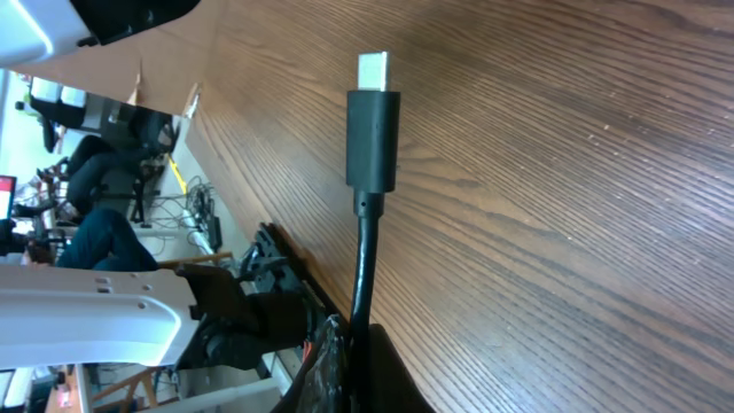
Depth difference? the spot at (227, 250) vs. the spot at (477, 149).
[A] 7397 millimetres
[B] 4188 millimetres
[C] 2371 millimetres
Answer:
C
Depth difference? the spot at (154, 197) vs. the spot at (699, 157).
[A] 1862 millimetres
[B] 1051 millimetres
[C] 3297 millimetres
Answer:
C
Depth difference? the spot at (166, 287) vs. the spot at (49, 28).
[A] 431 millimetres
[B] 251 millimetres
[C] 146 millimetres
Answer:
C
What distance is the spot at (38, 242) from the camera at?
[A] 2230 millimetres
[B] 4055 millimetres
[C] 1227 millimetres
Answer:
A
